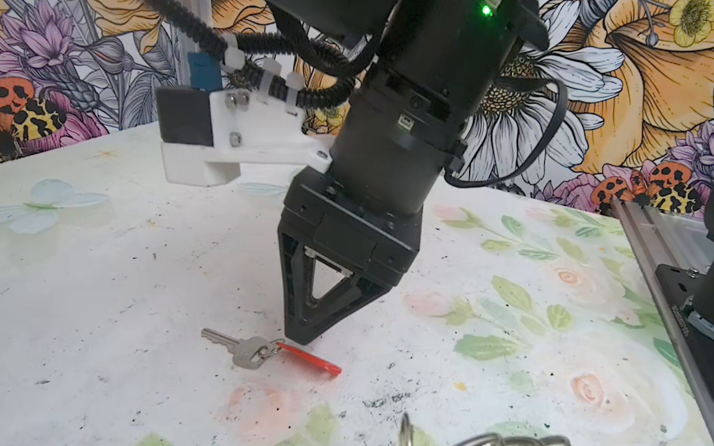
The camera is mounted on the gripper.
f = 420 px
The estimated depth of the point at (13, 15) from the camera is 0.542 metres.
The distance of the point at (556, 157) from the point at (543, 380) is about 0.437 metres.
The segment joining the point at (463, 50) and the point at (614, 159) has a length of 0.535 metres.
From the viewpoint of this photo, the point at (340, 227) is 0.192 metres away.
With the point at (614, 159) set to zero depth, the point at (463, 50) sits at -0.411 metres.
